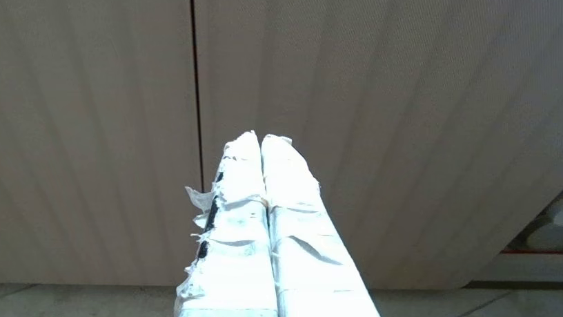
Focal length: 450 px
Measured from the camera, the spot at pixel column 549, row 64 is 16.0 in away.
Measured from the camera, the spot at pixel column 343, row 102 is 16.5 in away.
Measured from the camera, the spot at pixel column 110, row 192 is 19.7 in away.
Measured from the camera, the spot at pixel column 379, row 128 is 17.7 in away.
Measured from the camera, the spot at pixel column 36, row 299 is 28.2 in away.
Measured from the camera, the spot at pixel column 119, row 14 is 12.9 in away.
